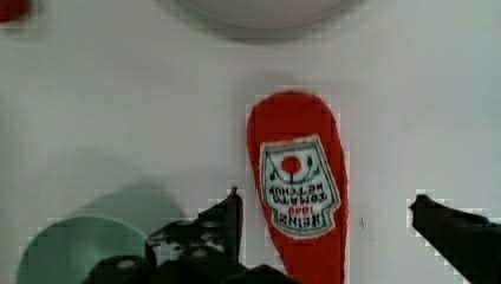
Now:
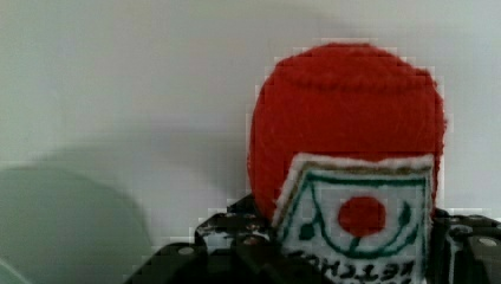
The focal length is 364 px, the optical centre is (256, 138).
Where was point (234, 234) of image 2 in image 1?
on the gripper
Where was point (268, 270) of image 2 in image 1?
on the gripper
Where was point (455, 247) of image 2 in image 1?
on the gripper
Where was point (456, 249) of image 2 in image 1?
on the gripper
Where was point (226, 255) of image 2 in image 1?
on the gripper
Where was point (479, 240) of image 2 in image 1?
on the gripper
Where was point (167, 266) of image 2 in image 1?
on the gripper
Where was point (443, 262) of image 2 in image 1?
on the gripper
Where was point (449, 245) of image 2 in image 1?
on the gripper
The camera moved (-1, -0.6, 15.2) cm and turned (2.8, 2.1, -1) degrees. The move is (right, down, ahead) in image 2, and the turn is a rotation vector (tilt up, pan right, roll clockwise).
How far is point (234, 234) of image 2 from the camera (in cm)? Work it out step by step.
In image 1: it moves with the camera, so can't triangulate
Depth ≈ 11.5 cm
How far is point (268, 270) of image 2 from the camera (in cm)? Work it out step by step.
In image 1: it moves with the camera, so can't triangulate
Depth ≈ 8.7 cm
